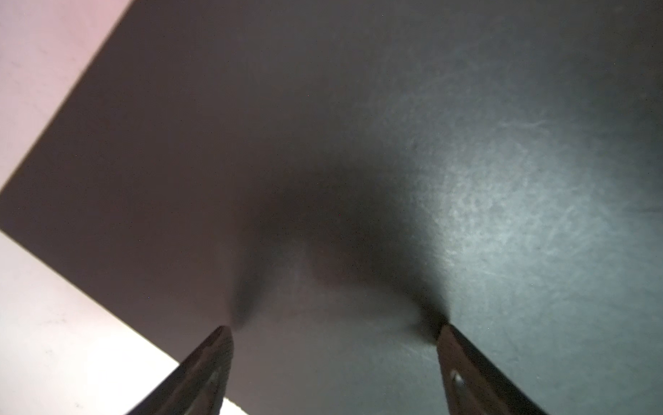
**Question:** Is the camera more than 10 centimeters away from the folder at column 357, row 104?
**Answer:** No

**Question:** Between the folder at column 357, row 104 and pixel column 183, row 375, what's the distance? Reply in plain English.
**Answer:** The distance separating the folder at column 357, row 104 and pixel column 183, row 375 is roughly 8.7 centimeters.

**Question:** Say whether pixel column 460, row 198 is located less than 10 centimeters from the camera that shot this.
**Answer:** Yes

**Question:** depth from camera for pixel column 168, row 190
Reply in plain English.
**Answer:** In this image, the depth of pixel column 168, row 190 is roughly 8.1 centimeters.

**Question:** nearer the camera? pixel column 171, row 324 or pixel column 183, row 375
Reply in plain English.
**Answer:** Of pixel column 171, row 324 and pixel column 183, row 375, the camera is closer to pixel column 183, row 375.

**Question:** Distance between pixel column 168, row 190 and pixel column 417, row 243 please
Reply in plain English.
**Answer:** The real-world distance between pixel column 168, row 190 and pixel column 417, row 243 is approximately 8.7 centimeters.

